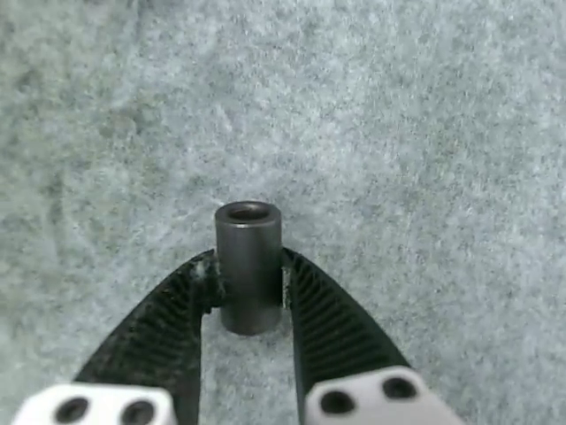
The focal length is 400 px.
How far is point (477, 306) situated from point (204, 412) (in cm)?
11.0

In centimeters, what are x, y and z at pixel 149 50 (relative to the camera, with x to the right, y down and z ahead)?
(-4.2, -5.0, 13.1)

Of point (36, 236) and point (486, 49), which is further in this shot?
point (486, 49)

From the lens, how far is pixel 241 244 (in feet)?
0.352

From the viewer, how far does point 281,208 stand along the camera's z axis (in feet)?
0.465

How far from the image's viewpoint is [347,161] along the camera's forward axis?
0.485ft

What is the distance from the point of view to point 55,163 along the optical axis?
0.406 feet

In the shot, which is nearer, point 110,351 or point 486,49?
point 110,351

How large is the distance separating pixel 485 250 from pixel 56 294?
15.7 cm

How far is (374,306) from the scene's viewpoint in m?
0.149

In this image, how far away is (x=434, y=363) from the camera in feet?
0.510

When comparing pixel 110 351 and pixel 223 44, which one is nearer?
pixel 110 351

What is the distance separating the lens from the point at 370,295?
0.149 meters

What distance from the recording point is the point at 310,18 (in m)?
0.145

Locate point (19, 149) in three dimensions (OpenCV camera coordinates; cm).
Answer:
(-7.8, -1.7, 12.1)

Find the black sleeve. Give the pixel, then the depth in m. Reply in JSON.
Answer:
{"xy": [248, 239], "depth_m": 0.107}
